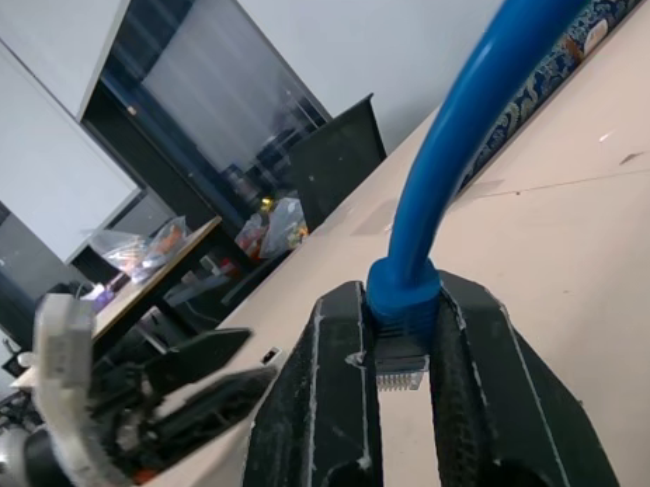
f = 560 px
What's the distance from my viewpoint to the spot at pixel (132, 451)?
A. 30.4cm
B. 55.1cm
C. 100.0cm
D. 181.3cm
A. 30.4cm
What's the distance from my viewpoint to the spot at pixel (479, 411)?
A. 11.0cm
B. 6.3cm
B. 6.3cm
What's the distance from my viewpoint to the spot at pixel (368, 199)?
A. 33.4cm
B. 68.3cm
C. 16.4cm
B. 68.3cm
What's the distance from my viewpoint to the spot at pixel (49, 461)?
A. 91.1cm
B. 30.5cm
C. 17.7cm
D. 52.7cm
B. 30.5cm
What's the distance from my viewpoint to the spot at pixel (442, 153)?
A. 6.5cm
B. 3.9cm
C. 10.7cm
A. 6.5cm
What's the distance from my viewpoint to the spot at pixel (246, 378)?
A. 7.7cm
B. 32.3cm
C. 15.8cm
B. 32.3cm
